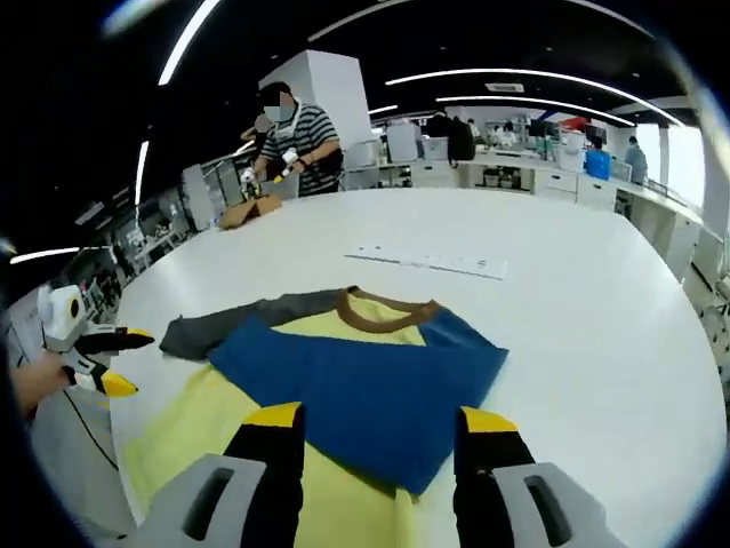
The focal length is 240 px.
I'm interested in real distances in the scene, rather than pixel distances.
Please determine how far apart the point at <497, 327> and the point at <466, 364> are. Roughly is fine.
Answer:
roughly 7 cm
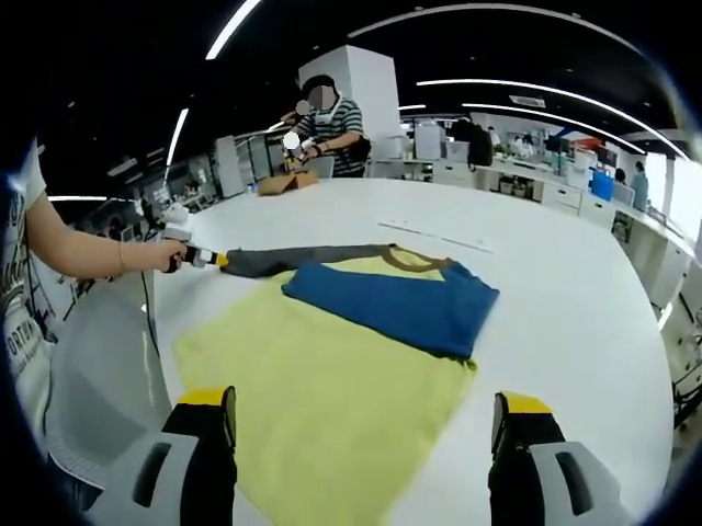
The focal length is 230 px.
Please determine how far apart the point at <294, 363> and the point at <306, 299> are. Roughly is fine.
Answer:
roughly 11 cm
